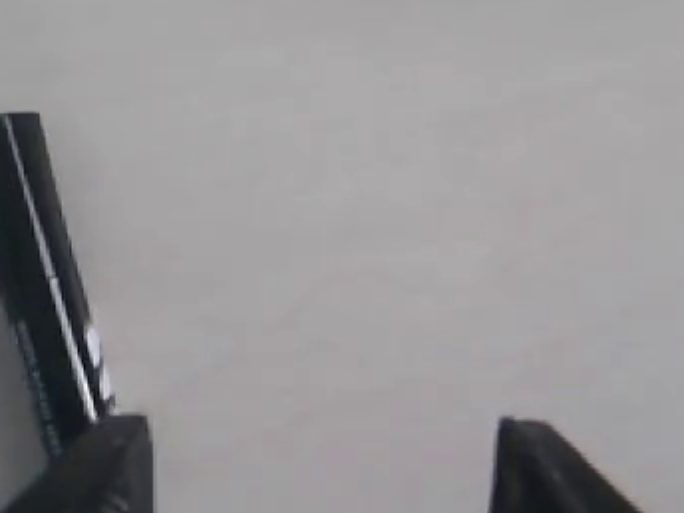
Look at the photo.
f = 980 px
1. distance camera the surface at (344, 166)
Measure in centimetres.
Maybe 19.0 cm.
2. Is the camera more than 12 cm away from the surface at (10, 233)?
yes
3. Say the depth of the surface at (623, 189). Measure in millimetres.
192 mm.
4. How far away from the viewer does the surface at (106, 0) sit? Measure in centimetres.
The surface at (106, 0) sits about 18.9 cm away.
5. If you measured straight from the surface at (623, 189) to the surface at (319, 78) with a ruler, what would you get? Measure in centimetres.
I get 6.3 cm.
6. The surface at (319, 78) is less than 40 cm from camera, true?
yes
